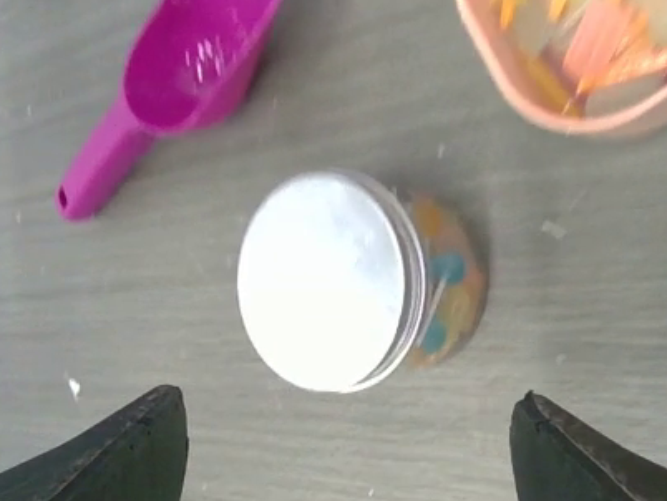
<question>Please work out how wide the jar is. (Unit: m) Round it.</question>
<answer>0.10m</answer>
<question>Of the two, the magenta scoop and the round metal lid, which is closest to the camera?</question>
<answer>The round metal lid is in front.</answer>
